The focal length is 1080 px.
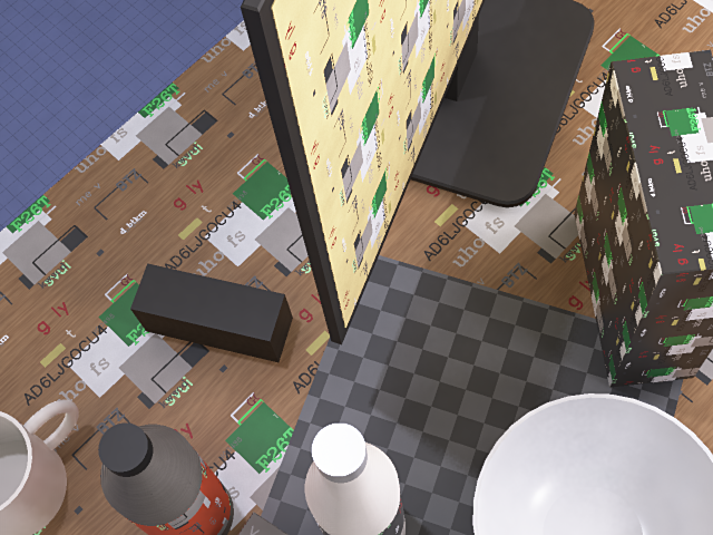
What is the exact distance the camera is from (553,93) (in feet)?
3.096

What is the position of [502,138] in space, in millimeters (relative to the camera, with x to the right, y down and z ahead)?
(126, -111, 928)

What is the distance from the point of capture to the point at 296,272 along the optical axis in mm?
902

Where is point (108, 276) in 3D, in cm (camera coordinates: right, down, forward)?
(-21.0, 0.8, 91.3)

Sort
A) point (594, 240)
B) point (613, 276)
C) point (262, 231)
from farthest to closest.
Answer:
point (262, 231) → point (594, 240) → point (613, 276)

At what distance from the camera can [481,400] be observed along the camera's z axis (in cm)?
84.4

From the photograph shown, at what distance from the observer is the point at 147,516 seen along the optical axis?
68.4cm

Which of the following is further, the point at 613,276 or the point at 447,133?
the point at 447,133

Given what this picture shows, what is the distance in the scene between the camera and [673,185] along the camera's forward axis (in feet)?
2.182

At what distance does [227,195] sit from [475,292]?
0.231 m

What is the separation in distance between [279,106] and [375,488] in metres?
0.272

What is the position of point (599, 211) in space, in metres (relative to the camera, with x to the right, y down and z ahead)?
(0.180, -0.042, 0.798)

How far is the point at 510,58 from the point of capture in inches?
37.85

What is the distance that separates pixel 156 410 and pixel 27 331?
0.135 meters

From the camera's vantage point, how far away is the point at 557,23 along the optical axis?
0.973m

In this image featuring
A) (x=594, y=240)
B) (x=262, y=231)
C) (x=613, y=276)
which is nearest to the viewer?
(x=613, y=276)

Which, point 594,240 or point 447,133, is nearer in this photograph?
point 594,240

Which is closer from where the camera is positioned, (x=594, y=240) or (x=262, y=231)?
(x=594, y=240)

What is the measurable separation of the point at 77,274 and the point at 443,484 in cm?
35.6

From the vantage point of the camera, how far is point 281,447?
841mm

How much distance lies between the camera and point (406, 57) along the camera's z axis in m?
0.670

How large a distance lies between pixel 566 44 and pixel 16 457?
1.920 ft

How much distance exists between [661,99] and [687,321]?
149 millimetres
